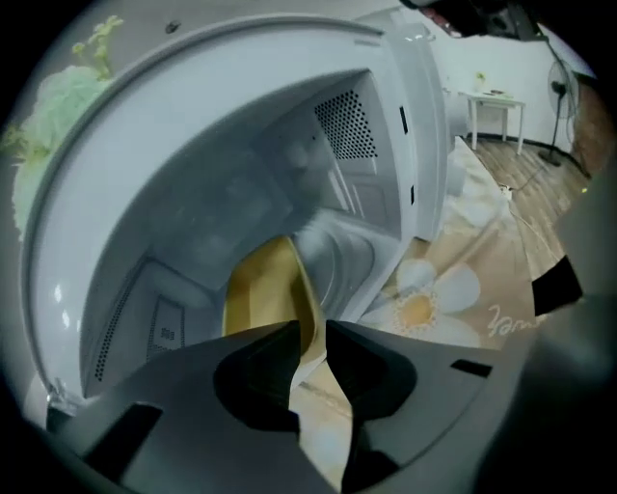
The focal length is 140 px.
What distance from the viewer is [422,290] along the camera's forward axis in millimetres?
165

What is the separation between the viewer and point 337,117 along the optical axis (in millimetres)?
100

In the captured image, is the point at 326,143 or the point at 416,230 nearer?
the point at 326,143

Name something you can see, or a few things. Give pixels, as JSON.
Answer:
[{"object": "yellow container", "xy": [262, 295]}]

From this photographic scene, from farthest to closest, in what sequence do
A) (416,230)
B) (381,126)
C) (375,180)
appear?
1. (416,230)
2. (375,180)
3. (381,126)

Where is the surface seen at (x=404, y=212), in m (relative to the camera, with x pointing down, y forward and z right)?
(-0.039, 0.141, 0.105)

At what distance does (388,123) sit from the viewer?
79 millimetres

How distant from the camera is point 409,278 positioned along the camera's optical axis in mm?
182

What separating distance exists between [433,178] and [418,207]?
4.7 cm

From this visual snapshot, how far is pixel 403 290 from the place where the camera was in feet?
0.58

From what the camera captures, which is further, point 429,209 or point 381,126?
point 429,209

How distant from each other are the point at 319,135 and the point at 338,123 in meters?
0.03

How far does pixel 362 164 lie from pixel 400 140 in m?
0.04

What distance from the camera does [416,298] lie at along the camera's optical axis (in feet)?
0.54

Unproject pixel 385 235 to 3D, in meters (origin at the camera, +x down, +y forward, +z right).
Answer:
(-0.017, 0.185, 0.104)

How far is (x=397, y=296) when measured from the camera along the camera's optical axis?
0.583ft

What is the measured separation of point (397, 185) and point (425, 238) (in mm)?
126

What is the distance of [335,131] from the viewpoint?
0.376 feet
